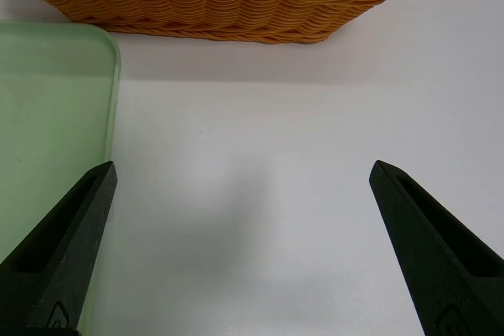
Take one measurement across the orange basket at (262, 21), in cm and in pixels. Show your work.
Physical size ≈ 21.5 cm
Edges: (75, 21), (348, 21)
Size in the image = 348 − 75 = 273 px
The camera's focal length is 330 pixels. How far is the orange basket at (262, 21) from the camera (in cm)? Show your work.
Distance from the camera = focal length × physical size ÷ size in the image = 330 × 21.5 ÷ 273 = 26.0 cm
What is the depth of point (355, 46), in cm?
29.1
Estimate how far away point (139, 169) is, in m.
0.247
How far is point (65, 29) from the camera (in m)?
0.272
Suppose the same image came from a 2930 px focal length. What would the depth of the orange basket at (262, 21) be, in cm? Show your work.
Distance from the camera = focal length × physical size ÷ size in the image = 2930 × 21.5 ÷ 273 = 230.8 cm
